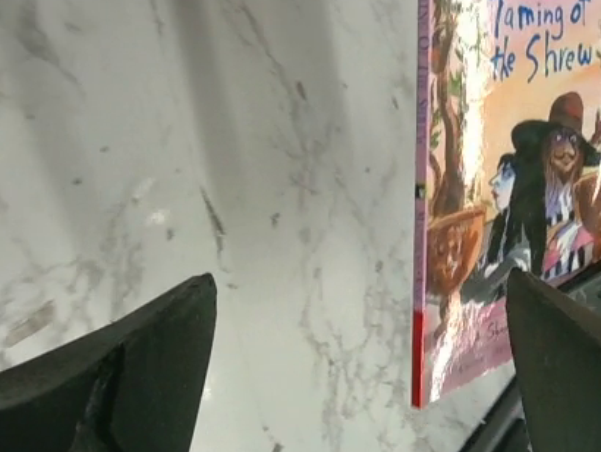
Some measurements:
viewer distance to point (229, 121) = 14.7 in
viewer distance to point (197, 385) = 5.4 in
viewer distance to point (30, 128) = 11.2 in
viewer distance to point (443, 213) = 8.4 in
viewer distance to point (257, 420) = 15.0 in
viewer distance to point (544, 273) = 10.2 in
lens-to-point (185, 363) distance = 5.0 in
